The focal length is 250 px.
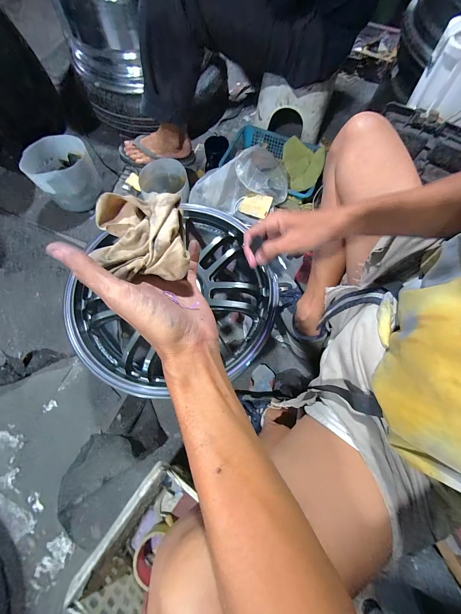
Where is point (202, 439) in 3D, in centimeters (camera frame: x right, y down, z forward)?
(-2.0, 9.5, 17.8)

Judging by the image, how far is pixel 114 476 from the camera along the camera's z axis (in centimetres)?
57.9

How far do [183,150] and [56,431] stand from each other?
36.03 inches

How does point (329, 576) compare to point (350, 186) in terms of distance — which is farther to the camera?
point (350, 186)

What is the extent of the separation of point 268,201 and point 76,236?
586 mm

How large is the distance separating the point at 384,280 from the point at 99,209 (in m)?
0.43

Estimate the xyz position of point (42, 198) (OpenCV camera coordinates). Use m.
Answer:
(-0.609, -0.349, 0.803)

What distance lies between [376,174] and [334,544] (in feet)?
1.64

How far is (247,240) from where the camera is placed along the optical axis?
0.38m

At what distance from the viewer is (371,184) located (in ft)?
1.38

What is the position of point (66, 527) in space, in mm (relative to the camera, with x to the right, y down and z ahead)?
(-362, 487, 548)

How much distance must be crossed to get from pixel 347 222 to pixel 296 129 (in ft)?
2.83

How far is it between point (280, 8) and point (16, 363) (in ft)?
3.38

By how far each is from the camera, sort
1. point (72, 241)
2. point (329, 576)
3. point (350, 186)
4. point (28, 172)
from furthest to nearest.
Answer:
point (72, 241)
point (28, 172)
point (350, 186)
point (329, 576)

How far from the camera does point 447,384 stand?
190 mm

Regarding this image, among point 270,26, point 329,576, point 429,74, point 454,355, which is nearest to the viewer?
point 329,576

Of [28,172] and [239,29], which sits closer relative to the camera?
[239,29]

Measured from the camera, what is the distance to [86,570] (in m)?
0.41

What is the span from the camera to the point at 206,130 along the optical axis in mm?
932

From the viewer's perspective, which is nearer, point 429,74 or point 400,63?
point 429,74

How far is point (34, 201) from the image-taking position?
2.622 feet

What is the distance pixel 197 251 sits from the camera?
0.30 meters

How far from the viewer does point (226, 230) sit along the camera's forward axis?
1.985ft
